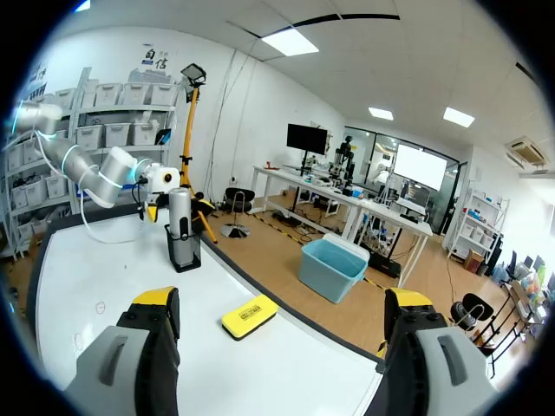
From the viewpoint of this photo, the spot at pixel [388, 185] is 2.4 metres away.
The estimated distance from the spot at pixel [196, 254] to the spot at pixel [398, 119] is 5.3 metres.
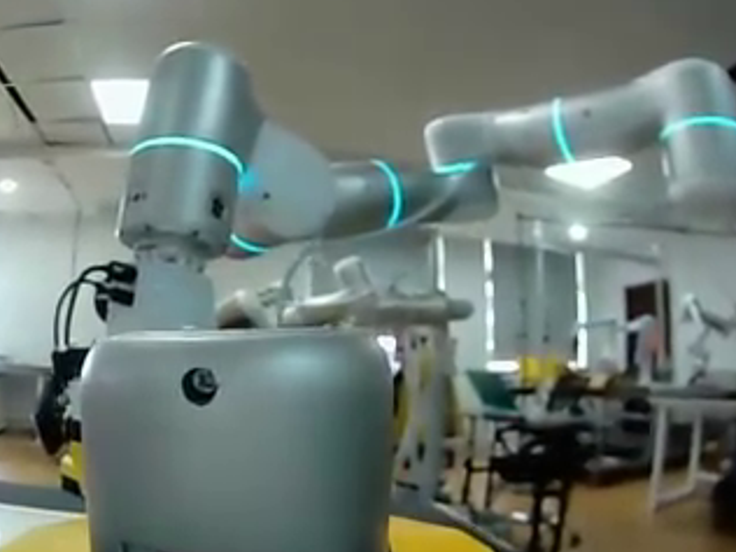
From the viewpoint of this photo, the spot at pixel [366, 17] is 2.3 metres away.
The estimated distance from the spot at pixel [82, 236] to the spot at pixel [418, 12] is 3.8 metres.
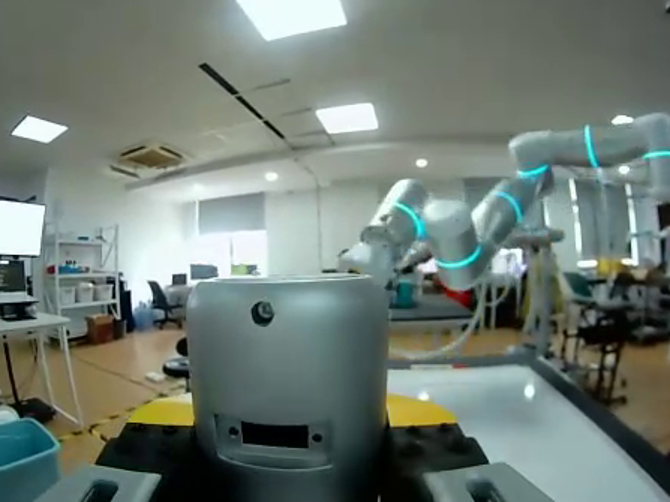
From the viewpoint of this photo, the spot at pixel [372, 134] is 3.8 metres away.
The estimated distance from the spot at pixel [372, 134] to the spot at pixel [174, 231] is 4.1 metres.
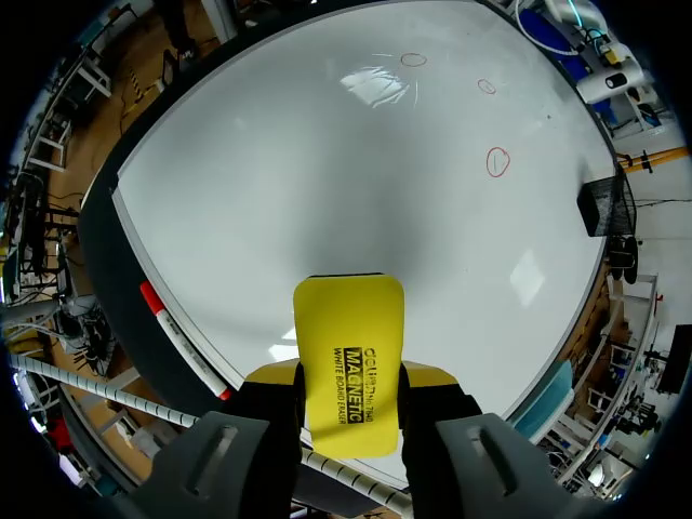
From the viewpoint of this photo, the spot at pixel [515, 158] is 0.2 metres away.
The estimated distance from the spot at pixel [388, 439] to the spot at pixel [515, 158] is 0.3 metres.
